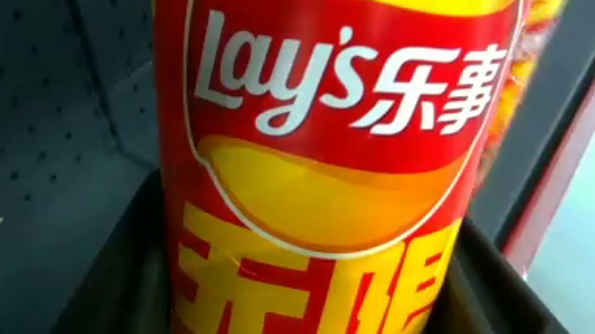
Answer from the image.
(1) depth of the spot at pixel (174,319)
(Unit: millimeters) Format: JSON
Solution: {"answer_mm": 91}
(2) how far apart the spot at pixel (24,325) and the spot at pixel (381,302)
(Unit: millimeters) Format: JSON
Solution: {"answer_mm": 294}
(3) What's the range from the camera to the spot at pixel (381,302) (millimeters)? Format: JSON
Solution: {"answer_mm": 82}
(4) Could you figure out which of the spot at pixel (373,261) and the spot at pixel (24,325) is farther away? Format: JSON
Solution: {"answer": "spot at pixel (24,325)"}
